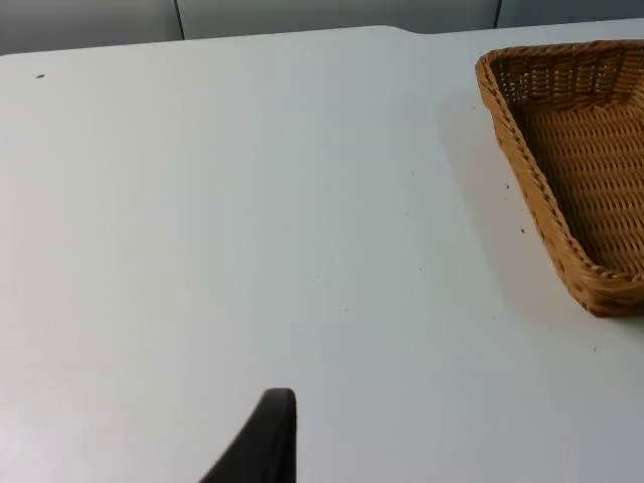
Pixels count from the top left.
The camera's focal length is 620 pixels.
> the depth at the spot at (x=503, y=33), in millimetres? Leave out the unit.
737
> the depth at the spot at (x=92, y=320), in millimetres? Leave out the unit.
479
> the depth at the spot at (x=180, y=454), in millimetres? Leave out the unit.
405
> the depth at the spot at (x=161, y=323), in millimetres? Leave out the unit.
474
